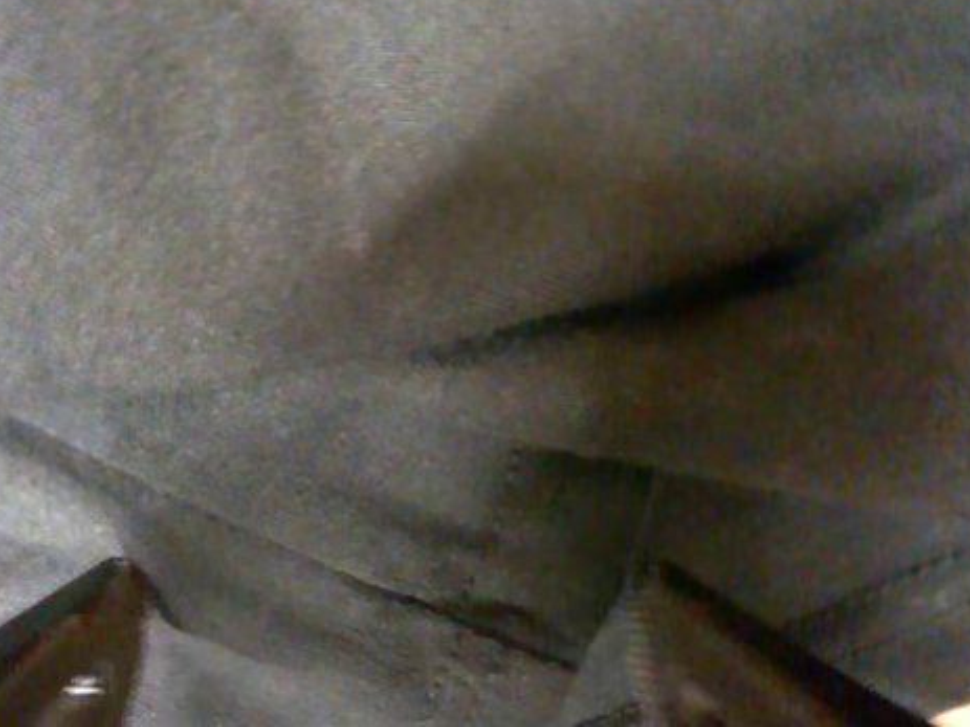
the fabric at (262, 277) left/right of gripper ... left
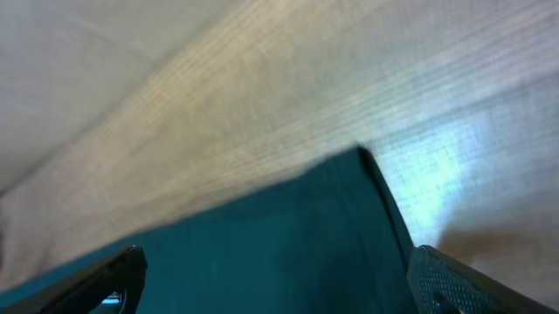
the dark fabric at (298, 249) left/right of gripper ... right
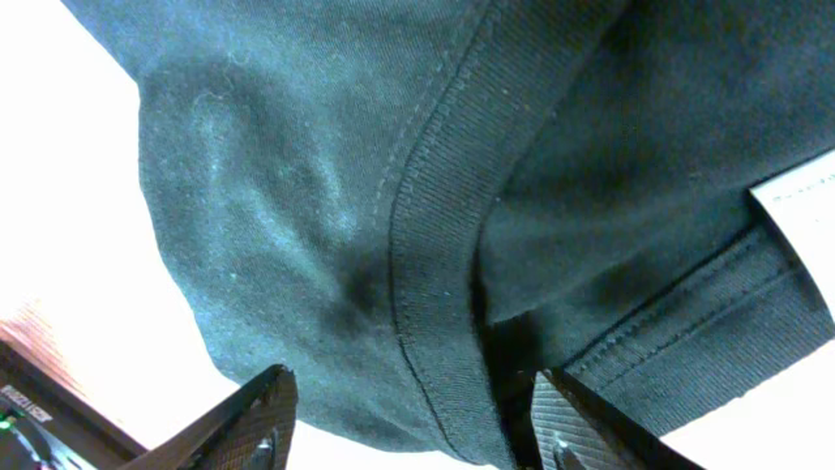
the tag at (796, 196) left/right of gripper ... right
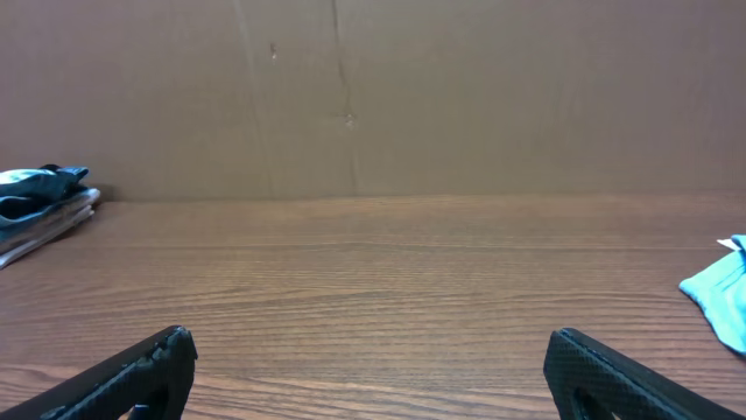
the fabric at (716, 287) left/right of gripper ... right
